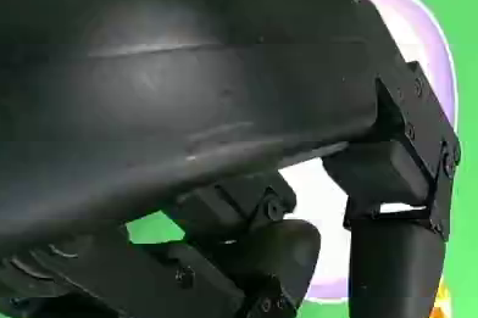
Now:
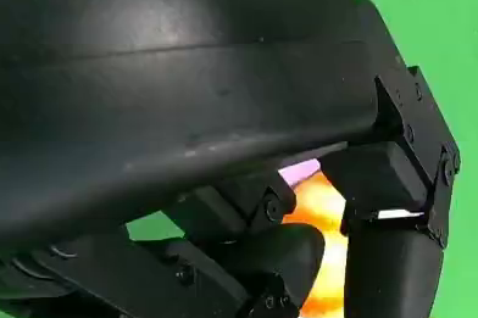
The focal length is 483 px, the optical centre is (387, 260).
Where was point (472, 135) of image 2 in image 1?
out of view
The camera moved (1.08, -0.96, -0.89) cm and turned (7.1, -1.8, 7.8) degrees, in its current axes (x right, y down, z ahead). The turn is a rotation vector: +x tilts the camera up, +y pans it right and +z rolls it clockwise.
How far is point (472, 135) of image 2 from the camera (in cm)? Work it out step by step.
Same point in image 1: out of view, so can't triangulate
Estimated depth ~ 48.9 cm
